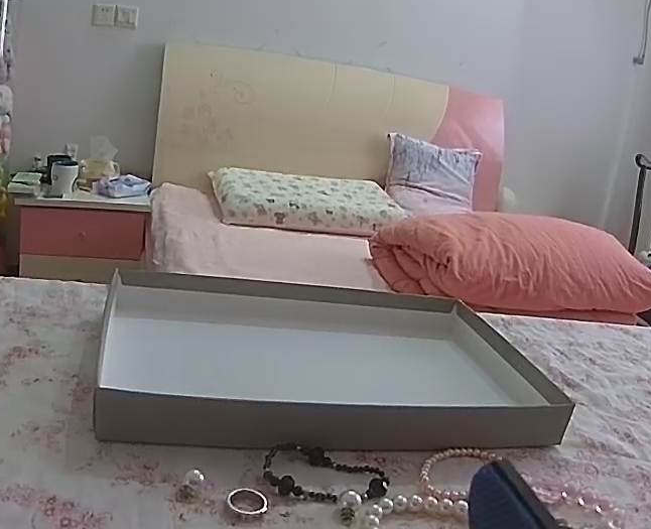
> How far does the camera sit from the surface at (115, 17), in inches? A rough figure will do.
83 in
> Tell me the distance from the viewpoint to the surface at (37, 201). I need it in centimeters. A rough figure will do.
190 cm
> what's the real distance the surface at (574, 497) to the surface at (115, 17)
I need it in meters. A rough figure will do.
2.27 m
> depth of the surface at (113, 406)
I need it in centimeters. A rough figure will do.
32 cm
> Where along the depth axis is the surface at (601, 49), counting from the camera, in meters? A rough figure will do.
2.81 m
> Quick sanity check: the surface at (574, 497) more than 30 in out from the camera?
No
